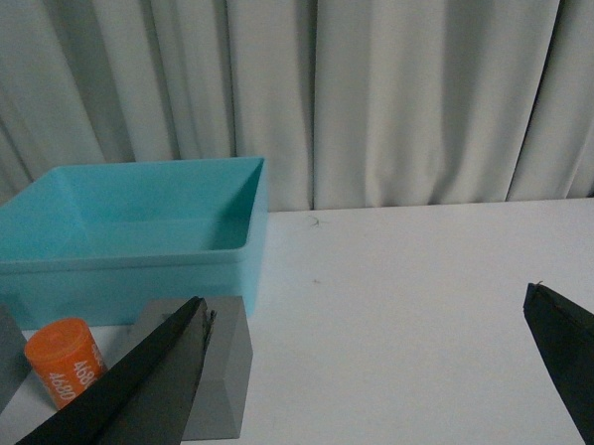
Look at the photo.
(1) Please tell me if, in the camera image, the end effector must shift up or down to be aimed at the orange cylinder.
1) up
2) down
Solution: 2)
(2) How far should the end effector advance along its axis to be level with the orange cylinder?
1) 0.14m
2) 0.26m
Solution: 1)
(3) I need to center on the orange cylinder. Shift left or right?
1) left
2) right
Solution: 1)
